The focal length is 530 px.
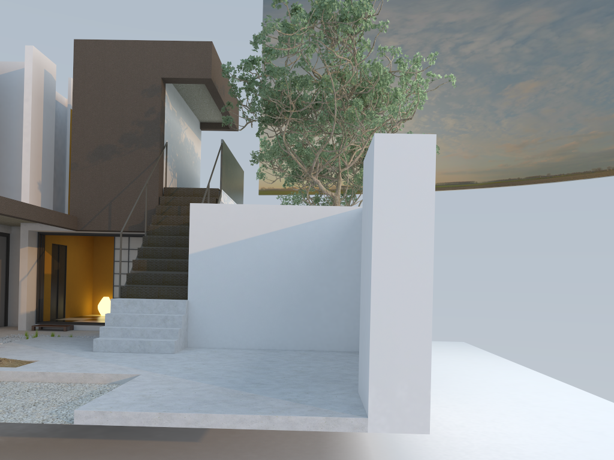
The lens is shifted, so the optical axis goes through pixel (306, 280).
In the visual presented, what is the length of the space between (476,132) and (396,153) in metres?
17.5

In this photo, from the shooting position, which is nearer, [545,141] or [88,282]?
[88,282]

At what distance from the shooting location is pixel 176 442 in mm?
5873

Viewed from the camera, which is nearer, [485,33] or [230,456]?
[230,456]

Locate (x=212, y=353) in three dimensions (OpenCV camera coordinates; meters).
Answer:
(-1.35, 1.06, 7.58)

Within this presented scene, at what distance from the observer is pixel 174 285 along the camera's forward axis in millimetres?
8656

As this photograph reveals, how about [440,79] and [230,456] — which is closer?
[230,456]

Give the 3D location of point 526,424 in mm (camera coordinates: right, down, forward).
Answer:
(2888, 1907, 6957)

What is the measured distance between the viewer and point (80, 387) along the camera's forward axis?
5.58 metres

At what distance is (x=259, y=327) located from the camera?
8.21 metres

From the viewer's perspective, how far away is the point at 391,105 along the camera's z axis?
995 centimetres

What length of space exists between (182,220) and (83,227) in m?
2.13

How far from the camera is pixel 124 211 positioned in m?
10.4

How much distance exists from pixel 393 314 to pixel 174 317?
15.0 feet

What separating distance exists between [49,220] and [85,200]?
1206mm

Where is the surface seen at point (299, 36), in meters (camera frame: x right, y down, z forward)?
(-0.13, -4.13, 8.97)

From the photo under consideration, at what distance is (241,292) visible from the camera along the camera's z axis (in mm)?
8216

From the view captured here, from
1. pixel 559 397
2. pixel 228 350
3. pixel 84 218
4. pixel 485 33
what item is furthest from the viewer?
pixel 485 33

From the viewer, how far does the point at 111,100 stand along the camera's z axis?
34.2 ft

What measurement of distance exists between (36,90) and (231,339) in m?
7.08

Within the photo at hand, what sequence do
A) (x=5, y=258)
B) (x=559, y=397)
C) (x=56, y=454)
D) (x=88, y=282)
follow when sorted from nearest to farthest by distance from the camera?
(x=56, y=454), (x=559, y=397), (x=5, y=258), (x=88, y=282)

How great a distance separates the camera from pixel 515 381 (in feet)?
33.1

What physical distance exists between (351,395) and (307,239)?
12.0ft
